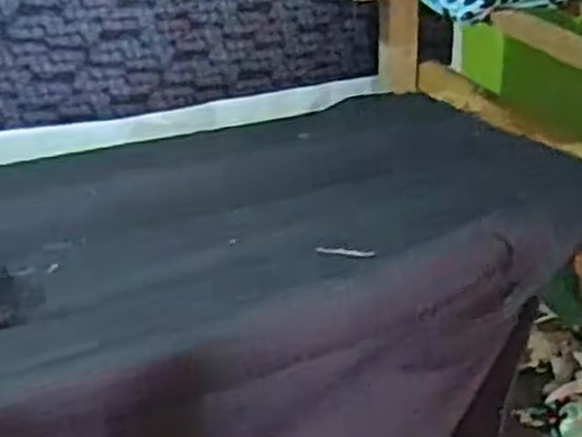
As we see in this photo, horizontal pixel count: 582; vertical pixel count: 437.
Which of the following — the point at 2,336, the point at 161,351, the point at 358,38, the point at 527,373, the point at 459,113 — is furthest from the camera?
the point at 358,38

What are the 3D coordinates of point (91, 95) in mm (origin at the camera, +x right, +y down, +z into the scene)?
(-301, -189, 1317)

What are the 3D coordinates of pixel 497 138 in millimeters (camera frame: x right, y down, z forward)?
(287, -111, 1137)

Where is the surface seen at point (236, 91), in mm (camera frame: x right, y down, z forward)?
(-88, -213, 1412)

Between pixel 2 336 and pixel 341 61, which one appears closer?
pixel 2 336

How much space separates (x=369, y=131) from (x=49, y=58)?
0.48 meters

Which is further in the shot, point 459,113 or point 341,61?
point 341,61

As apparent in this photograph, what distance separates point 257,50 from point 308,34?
8.9cm

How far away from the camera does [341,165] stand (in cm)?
107.7

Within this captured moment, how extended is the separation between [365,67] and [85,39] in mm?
462

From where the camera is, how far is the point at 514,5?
103.1 centimetres

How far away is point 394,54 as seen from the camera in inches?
53.95

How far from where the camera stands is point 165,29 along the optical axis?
1308 millimetres

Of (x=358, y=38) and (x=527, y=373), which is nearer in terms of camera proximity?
(x=527, y=373)

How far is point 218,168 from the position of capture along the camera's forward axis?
1087 millimetres

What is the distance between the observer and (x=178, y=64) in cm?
134.8

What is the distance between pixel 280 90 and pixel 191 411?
25.02 inches

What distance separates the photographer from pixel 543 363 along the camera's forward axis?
1127 mm

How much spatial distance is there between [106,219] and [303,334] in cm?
25.9

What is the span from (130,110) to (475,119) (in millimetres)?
540

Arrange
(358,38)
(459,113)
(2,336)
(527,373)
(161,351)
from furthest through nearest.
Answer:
1. (358,38)
2. (459,113)
3. (527,373)
4. (161,351)
5. (2,336)

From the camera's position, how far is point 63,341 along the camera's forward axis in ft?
2.86

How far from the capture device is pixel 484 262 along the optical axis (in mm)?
949
